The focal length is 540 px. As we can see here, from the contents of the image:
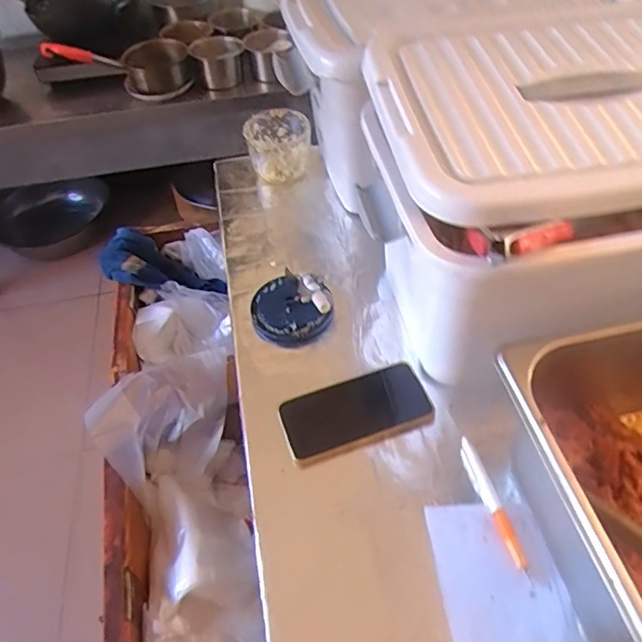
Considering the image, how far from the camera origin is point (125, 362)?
742 mm

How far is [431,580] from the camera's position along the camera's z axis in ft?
1.563

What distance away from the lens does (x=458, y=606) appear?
1.530 ft

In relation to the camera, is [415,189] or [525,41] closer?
[415,189]

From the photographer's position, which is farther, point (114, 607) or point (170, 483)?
point (170, 483)

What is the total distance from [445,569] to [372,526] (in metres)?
0.073

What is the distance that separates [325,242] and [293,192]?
0.445 ft

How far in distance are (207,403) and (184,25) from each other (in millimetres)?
1182

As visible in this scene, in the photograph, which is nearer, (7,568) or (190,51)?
(190,51)

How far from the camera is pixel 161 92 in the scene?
53.51 inches

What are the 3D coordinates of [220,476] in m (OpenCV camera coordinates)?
(-0.134, 0.207, 0.718)

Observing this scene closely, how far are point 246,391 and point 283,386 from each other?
4.3 cm

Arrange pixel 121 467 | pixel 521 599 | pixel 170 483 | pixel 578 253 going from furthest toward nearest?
pixel 170 483 > pixel 121 467 > pixel 521 599 > pixel 578 253

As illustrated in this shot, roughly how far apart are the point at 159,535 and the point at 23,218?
1952mm

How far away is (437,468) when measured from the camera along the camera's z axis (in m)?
0.543

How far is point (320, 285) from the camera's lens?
0.655 meters

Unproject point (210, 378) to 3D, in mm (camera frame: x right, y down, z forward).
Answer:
(-134, 70, 653)

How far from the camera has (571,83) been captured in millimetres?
505

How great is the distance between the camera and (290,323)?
0.652 meters

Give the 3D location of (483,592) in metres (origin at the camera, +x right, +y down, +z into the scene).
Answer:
(0.141, 0.237, 0.471)

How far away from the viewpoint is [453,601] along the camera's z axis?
46.8 cm

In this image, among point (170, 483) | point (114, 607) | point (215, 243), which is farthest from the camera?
point (215, 243)

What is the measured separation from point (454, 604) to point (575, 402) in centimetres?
21.9
